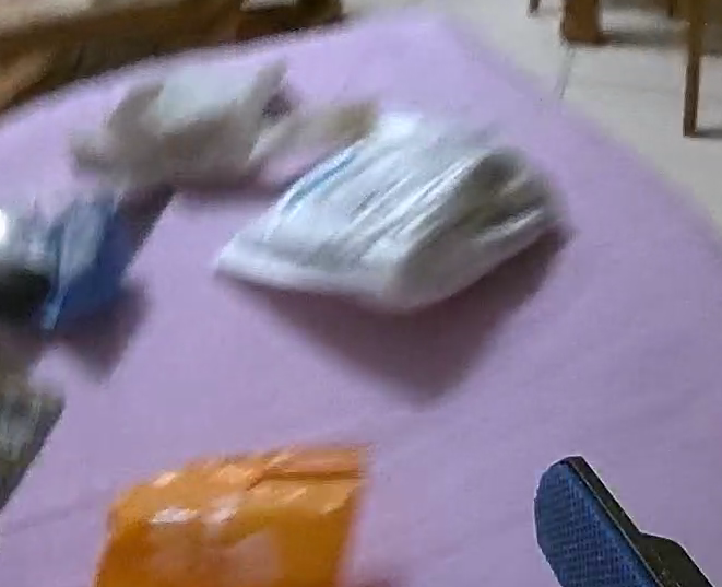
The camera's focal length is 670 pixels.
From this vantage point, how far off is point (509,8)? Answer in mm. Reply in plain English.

The photo places point (509,8) at a depth of 2100mm.

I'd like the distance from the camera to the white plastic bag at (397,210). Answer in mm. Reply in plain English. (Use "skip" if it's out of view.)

The white plastic bag at (397,210) sits 210mm from the camera.

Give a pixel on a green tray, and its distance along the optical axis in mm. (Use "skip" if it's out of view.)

skip

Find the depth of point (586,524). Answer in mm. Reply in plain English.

From the viewpoint of this photo, point (586,524) is 93mm away.

